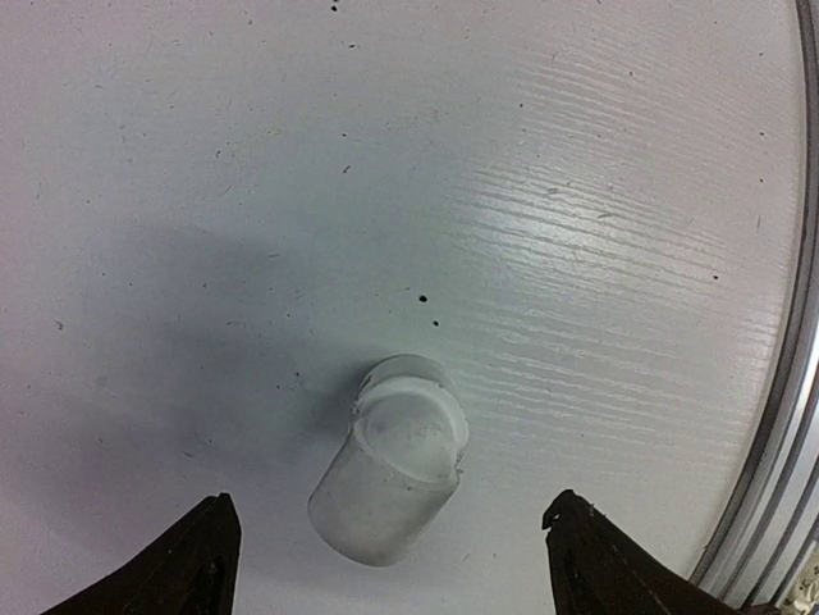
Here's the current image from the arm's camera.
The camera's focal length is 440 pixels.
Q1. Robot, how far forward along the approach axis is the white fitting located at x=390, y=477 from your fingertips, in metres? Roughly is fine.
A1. 0.01 metres

